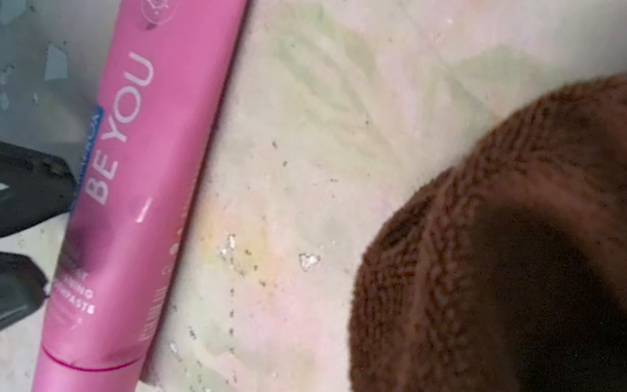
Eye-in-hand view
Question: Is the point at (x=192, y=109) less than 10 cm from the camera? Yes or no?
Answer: no

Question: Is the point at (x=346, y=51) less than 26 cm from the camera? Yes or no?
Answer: yes

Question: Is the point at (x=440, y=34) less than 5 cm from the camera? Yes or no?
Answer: no

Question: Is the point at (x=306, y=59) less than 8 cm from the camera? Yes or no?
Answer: no

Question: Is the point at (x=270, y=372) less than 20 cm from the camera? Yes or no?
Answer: yes

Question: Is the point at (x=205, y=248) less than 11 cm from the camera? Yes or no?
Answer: no

